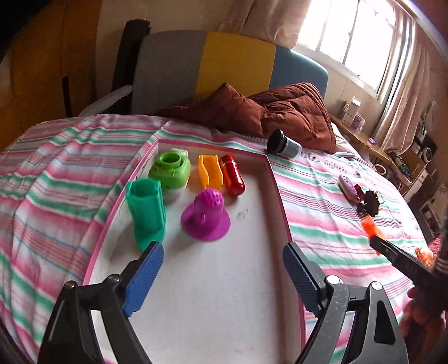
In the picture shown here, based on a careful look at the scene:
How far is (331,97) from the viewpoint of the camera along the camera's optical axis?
103.0 centimetres

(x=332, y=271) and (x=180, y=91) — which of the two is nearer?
(x=332, y=271)

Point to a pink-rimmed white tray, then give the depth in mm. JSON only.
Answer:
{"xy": [252, 261], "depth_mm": 175}

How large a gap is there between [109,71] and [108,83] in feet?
0.34

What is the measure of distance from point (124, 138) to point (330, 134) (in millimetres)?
584

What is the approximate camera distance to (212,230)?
0.19 metres

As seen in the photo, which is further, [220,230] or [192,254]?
[220,230]

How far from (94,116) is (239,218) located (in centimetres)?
49.6

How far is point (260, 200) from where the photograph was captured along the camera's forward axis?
243mm

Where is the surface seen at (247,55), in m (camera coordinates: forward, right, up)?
(0.677, 0.134, 0.739)

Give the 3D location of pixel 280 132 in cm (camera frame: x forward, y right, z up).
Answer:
(32.4, 11.9, 13.0)

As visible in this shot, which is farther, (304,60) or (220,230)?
(304,60)

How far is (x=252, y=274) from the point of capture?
16.4cm

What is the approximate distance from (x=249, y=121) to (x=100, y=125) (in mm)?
374

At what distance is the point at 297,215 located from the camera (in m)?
0.24

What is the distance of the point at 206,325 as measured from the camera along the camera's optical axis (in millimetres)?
120

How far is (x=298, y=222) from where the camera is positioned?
0.766 feet

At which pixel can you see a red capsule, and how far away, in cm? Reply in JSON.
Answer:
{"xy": [232, 174], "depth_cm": 23.8}

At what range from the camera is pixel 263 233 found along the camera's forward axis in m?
0.20
